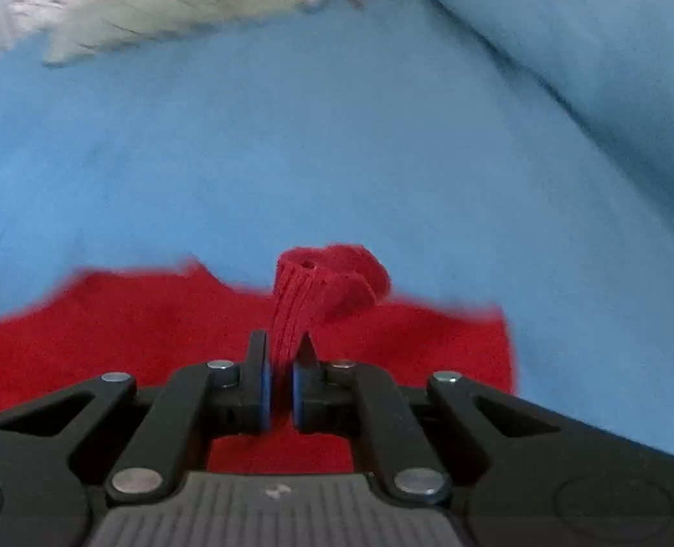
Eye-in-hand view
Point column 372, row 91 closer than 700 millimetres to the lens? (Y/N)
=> Y
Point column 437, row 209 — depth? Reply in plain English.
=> About 384 millimetres from the camera.
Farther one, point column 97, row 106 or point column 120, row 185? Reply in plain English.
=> It would be point column 97, row 106.
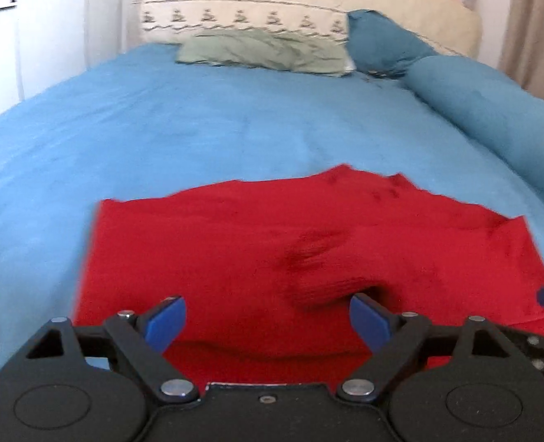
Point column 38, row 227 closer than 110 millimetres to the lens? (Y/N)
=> N
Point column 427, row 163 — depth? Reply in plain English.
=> About 468 millimetres from the camera.
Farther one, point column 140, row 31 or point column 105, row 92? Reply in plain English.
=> It would be point column 140, row 31.
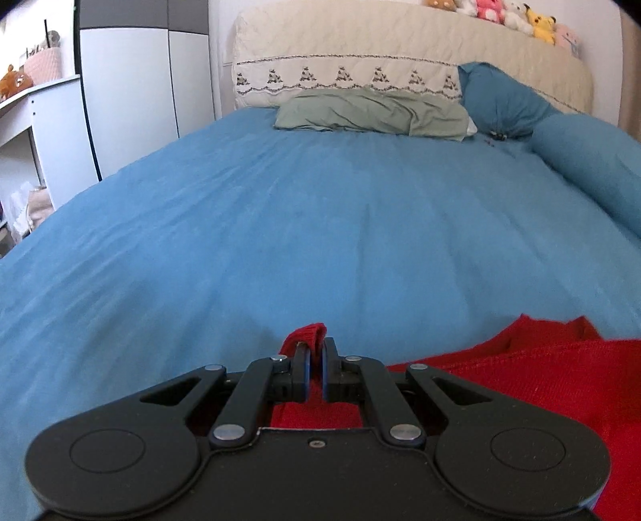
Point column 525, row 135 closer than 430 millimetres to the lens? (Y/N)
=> N
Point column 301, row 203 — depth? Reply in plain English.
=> About 377 millimetres from the camera.
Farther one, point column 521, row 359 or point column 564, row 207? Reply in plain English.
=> It would be point column 564, row 207.
